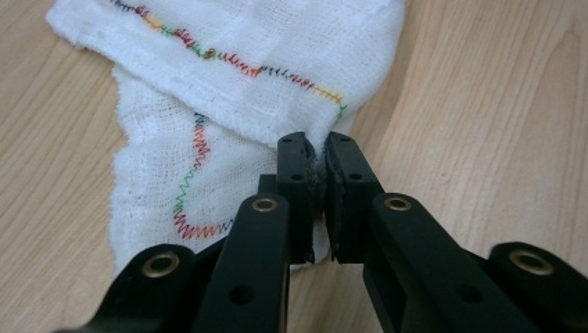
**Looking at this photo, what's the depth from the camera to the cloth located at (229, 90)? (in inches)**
4.3

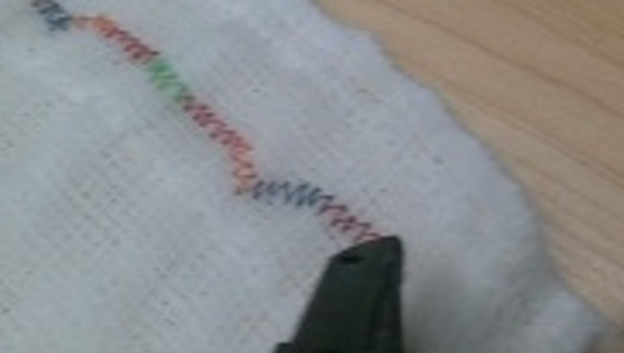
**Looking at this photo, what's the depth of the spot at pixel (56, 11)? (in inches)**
6.5

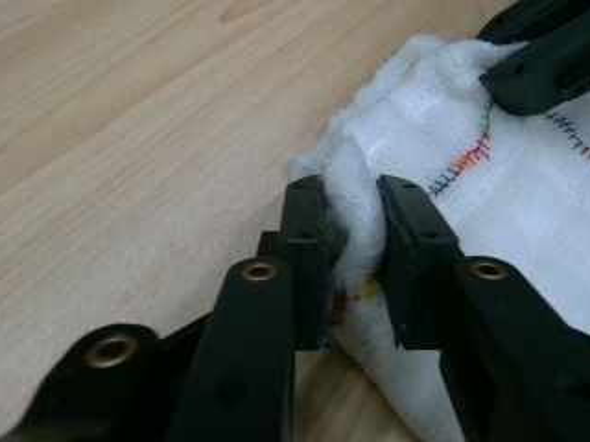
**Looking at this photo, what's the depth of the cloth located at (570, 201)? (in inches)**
4.2

